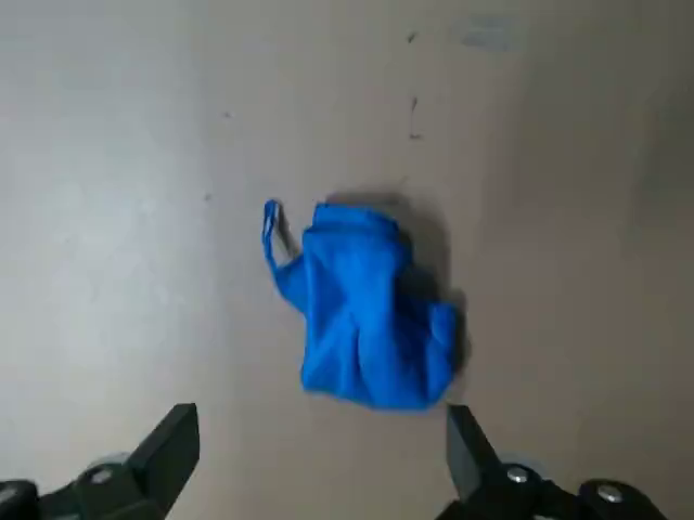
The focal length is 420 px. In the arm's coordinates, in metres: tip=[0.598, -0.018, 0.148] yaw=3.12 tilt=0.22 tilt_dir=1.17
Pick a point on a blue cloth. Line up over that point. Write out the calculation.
Blue cloth: at (380, 341)
Going straight down, the gripper lands at: (350, 290)
Gap right in the picture ~ 0.020 m
Gap up in the picture ~ -0.032 m
Picture right, in the arm's axes = (cos(yaw), sin(yaw)) = (cos(3.12), sin(3.12)) = (-1.000, 0.022)
Picture up, in the arm's axes = (-sin(yaw), cos(yaw)) = (-0.022, -1.000)
Move = gap right * picture right + gap up * picture up = 0.020 * (-1.000, 0.022) + (-0.032) * (-0.022, -1.000) = (-0.019, 0.032) m
Goal = tip + move = (0.598, -0.018) + (-0.019, 0.032) = (0.579, 0.014) m
Length of the move = sqrt((-0.019)**2 + 0.032**2) = 0.037 m
Lined up before the move (within 0.02 m)? 0.037 >= 0.02, so no
